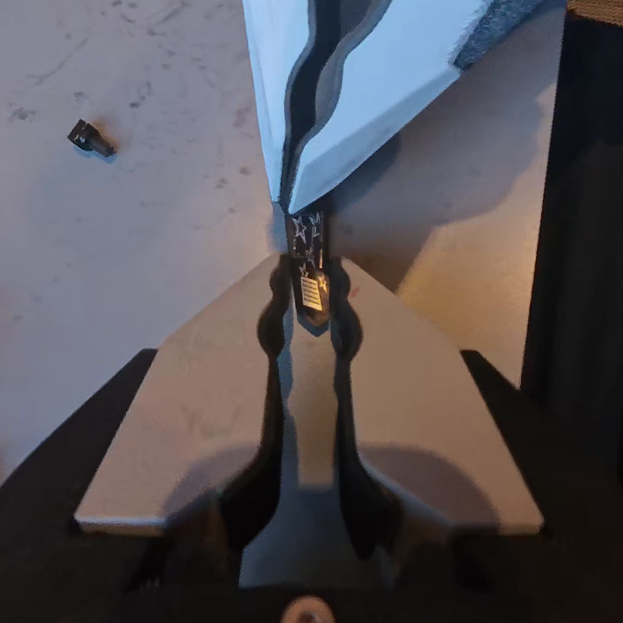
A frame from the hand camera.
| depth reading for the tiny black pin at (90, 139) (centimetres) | 15.7 |
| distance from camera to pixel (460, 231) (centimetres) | 15.3 |
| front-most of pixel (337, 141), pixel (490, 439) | pixel (490, 439) |
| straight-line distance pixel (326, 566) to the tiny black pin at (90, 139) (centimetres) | 15.9 |
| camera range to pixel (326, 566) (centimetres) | 14.4 |
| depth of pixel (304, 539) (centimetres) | 14.5 |
